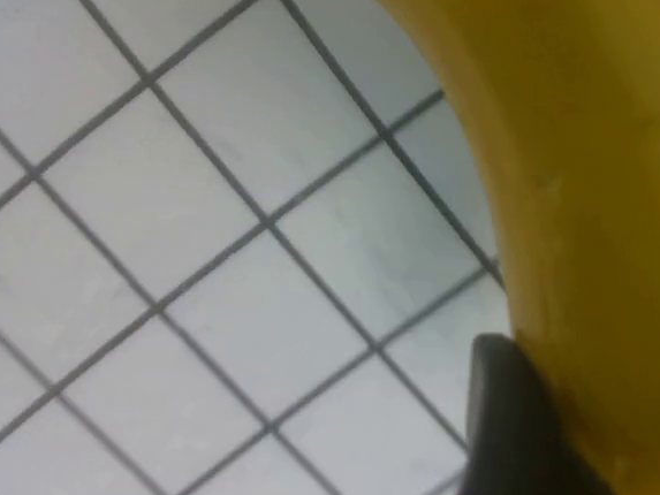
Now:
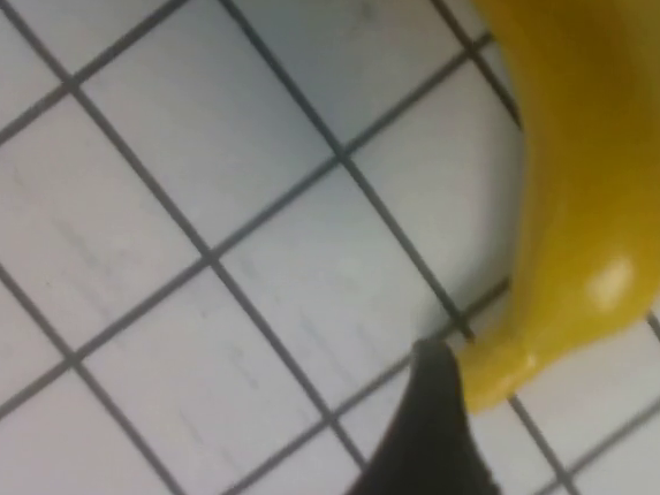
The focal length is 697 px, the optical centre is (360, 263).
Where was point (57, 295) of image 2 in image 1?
[351, 288]
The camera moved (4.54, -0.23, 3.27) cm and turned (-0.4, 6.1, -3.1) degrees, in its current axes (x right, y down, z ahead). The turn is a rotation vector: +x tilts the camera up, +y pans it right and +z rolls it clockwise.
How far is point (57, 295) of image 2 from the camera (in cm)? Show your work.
Match in image 1: (351, 288)
Lens distortion: small
With the camera's turn undone = (351, 288) rotated by (0.4, -6.1, 3.1) degrees = (275, 281)
Shift in x = 275 - 57 = 218 px
Pixels from centre = 275 - 360 = -85 px
Depth = (focal length * move right - pixels from centre * move ahead) / shift = (697 * 4.54 - (-85) * 3.27) / 218 = (3164.38 - (-277.95)) / 218 = 3442.33 / 218 = 15.8 cm
